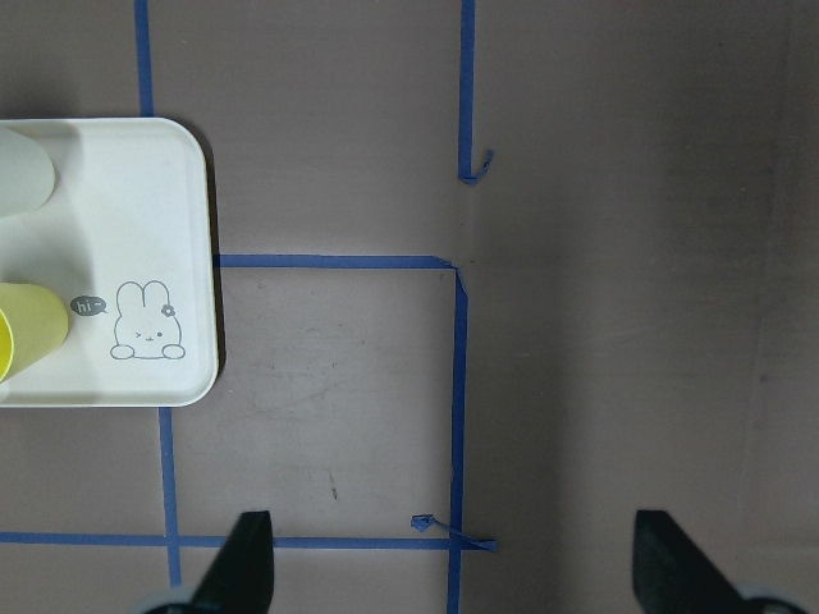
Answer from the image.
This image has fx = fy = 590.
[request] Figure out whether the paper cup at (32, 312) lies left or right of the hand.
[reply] left
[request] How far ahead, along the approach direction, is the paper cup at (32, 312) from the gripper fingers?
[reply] 26.2 centimeters
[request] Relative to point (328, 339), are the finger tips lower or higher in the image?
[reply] lower
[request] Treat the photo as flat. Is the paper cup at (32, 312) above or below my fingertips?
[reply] above
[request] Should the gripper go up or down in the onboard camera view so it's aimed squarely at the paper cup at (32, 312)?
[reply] up
